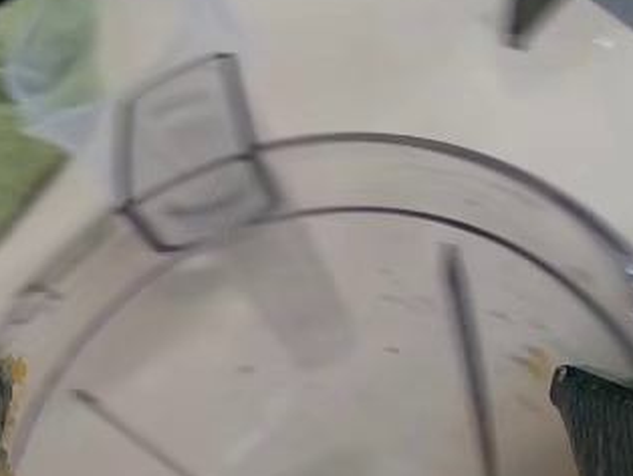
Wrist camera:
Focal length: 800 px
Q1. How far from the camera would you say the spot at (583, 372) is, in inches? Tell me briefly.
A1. The spot at (583, 372) lies at roughly 4.0 in from the camera.

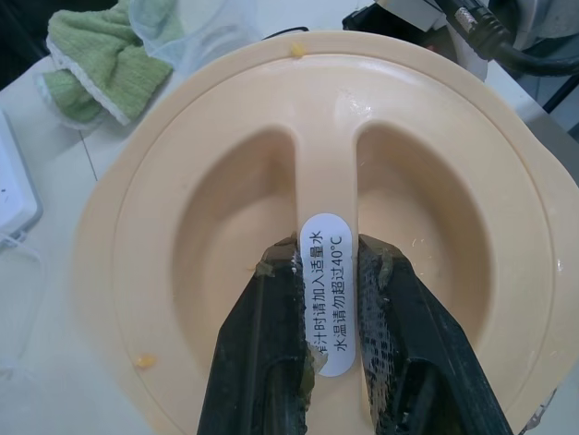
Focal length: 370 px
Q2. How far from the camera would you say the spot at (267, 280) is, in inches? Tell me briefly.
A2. The spot at (267, 280) lies at roughly 3.1 in from the camera.

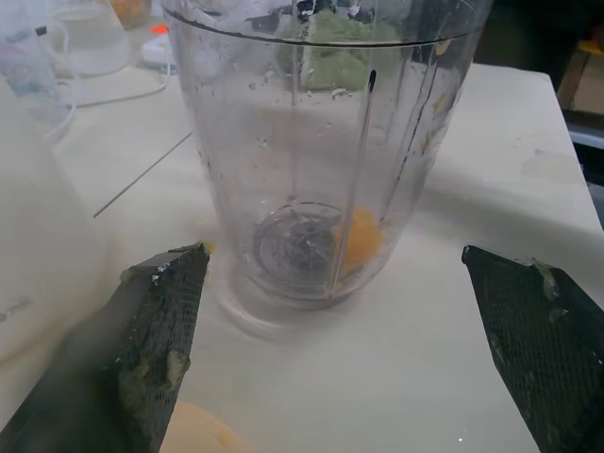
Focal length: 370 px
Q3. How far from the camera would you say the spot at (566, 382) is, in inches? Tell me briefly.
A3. The spot at (566, 382) lies at roughly 2.5 in from the camera.

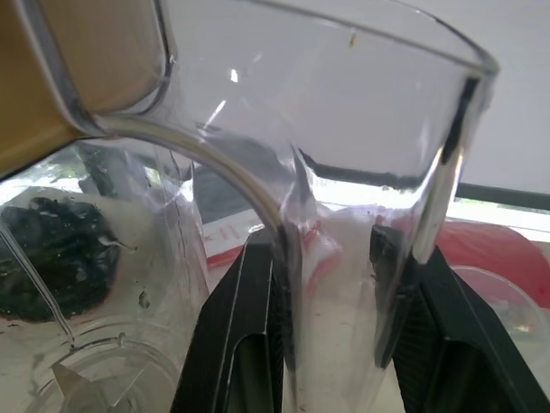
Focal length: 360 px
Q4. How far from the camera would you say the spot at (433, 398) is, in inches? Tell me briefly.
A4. The spot at (433, 398) lies at roughly 2.6 in from the camera.

